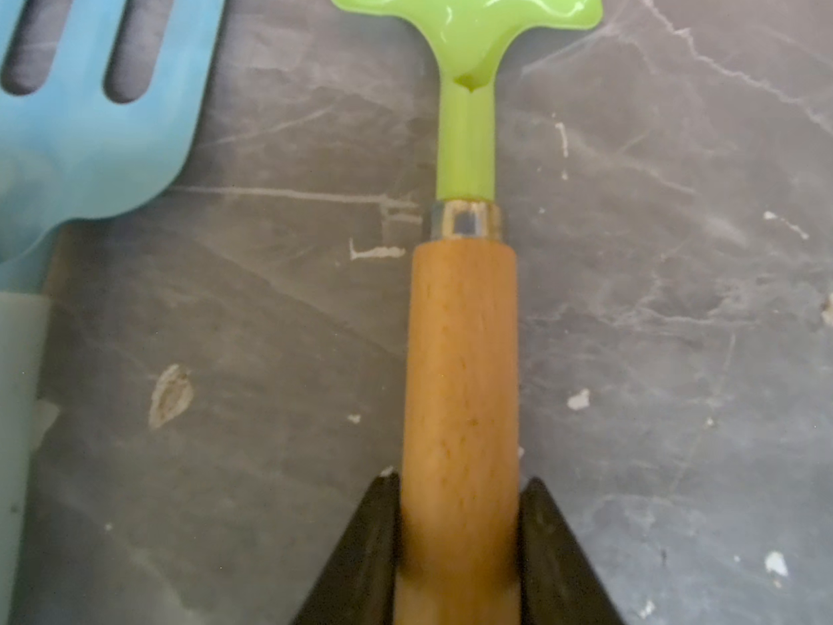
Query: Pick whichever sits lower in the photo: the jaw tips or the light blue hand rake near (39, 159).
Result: the jaw tips
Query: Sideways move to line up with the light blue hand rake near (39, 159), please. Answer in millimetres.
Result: 99 to the left
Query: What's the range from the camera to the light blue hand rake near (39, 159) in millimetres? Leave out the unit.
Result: 107
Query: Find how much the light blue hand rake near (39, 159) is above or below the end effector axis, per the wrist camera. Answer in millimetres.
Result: 58 up
